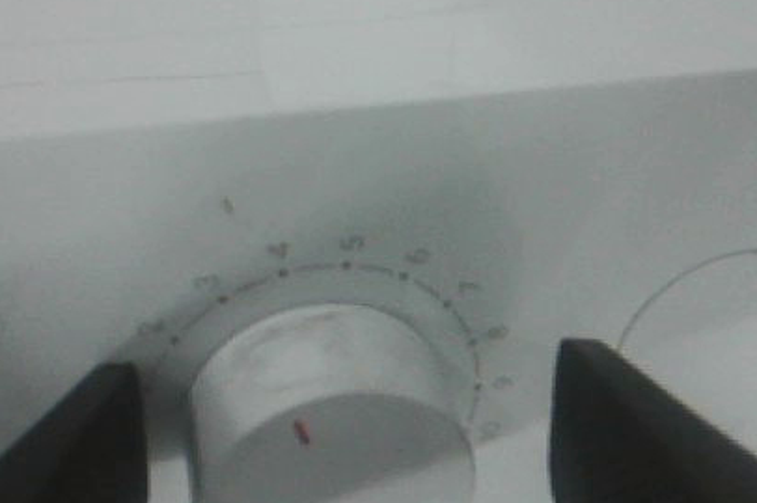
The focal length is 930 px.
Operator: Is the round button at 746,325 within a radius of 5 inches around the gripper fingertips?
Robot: yes
